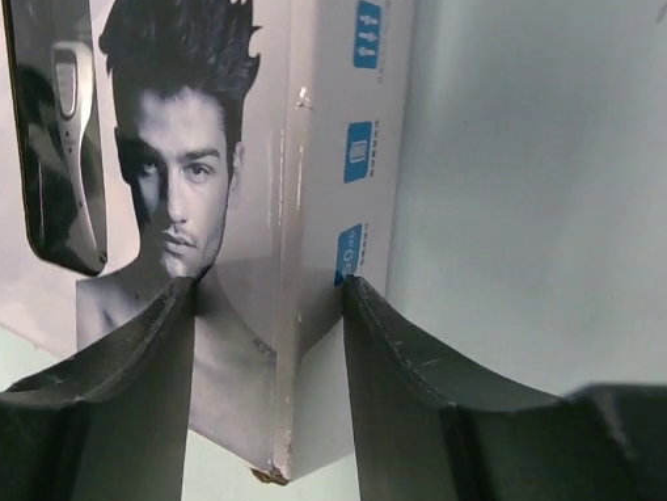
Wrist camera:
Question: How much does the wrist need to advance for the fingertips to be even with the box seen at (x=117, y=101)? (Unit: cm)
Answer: 4.3

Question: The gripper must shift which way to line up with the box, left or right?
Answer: left

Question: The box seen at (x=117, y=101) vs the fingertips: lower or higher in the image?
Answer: higher

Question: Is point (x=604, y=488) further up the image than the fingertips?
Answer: no

